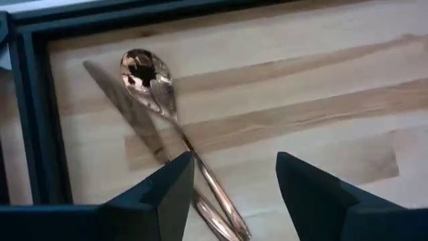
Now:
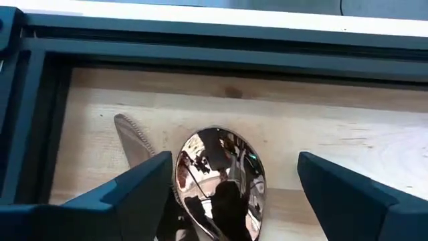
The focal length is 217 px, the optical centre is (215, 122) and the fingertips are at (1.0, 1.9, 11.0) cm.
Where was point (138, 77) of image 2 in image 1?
[88, 38]
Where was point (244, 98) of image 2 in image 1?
[153, 35]
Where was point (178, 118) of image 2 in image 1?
[118, 55]
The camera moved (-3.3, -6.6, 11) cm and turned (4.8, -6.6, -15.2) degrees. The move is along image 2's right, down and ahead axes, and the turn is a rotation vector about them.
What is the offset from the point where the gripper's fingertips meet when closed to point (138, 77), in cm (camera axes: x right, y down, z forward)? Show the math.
In image 1: (88, 38)
Lens distortion: small
Without the rotation = (88, 38) rotated by (-4.8, 6.6, 15.2) degrees = (144, 37)
Shift in y = 37 - 77 = -40 px
Pixels from centre = 37 - 122 = -85 px
Depth = (focal length · move down - pixels from centre · move ahead) / shift = (217 · (-6.6) - (-85) · 11) / (-40) = (-1432.2 - (-935)) / (-40) = -497.2 / (-40) = 12.4 cm
Right of the camera = (x - centre x) · depth / focal length = (138 - 215) · 12.4 / 217 = -4.4 cm
Down from the camera = (y - centre y) · depth / focal length = (77 - 122) · 12.4 / 217 = -2.6 cm
Offset = (right, down, depth) - fingertips = (-4.4, -2.6, 12.4) - (1.0, 1.9, 11.0) = (-5.4, -4.5, 1.4) cm
Between the fingers? no
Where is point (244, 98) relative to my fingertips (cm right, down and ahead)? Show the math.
In image 1: (153, 35)
Lens distortion: small
Without the rotation = (153, 35) rotated by (-4.8, 6.6, 15.2) degrees = (202, 48)
Shift in y = 48 - 98 = -50 px
Pixels from centre = 48 - 122 = -74 px
Depth = (focal length · move down - pixels from centre · move ahead) / shift = (217 · (-6.6) - (-74) · 11) / (-50) = (-1432.2 - (-814)) / (-50) = -618.2 / (-50) = 12.4 cm
Right of the camera = (x - centre x) · depth / focal length = (244 - 215) · 12.4 / 217 = 1.7 cm
Down from the camera = (y - centre y) · depth / focal length = (98 - 122) · 12.4 / 217 = -1.4 cm
Offset = (right, down, depth) - fingertips = (1.7, -1.4, 12.4) - (1.0, 1.9, 11.0) = (0.7, -3.3, 1.4) cm
Between the fingers? no
